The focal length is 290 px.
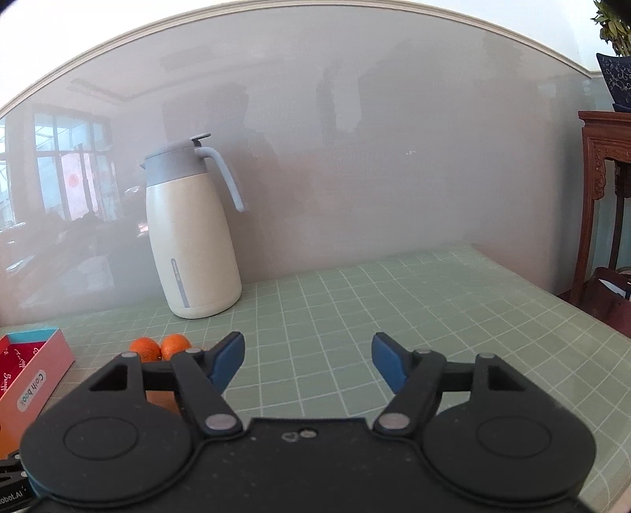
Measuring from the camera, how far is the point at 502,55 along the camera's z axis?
18.09 inches

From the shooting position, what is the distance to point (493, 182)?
558mm

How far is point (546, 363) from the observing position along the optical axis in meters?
0.212

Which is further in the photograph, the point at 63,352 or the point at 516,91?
the point at 516,91

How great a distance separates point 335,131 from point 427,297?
1.060 ft

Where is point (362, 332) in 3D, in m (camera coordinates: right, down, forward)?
(0.063, 0.075, 0.339)

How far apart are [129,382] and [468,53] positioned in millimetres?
764

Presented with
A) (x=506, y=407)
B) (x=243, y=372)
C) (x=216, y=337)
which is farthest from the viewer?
(x=216, y=337)

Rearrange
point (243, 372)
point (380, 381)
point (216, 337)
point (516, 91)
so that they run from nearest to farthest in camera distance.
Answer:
point (380, 381)
point (243, 372)
point (216, 337)
point (516, 91)

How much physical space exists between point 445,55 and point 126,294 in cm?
83.4

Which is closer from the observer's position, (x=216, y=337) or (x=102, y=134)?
(x=216, y=337)

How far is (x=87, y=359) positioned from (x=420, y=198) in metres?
0.651

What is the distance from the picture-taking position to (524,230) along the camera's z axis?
61.2cm

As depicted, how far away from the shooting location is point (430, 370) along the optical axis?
0.079m

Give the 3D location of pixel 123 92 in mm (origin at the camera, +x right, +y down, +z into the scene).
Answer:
(-347, -328, 393)

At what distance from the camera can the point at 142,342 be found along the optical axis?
0.299 metres

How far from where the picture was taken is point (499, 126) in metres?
0.518

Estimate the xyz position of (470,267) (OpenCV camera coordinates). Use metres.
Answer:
(0.276, -0.001, 0.450)

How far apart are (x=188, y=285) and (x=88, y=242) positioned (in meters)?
0.292

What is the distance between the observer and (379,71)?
1.488 ft

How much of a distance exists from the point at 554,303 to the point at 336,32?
0.579 meters

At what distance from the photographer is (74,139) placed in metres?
0.399

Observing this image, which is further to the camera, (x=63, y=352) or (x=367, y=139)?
(x=367, y=139)
